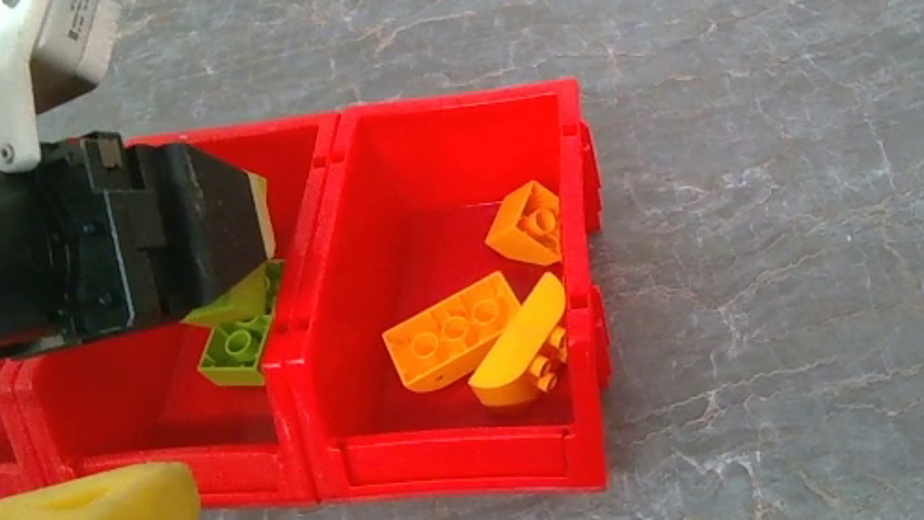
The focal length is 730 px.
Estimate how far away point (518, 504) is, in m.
0.316
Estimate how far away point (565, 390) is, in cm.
33.7
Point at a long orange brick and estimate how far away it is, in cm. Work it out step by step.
Position in the image: (449, 332)
Edges: (396, 369), (519, 302)
Apparent size = sqrt((519 - 396)^2 + (369 - 302)^2) = 140 px
Real size ≈ 6.5 cm
Depth = focal length * real size / apparent size = 730 * 6.5 / 140 = 33.9 cm
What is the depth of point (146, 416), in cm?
36.0
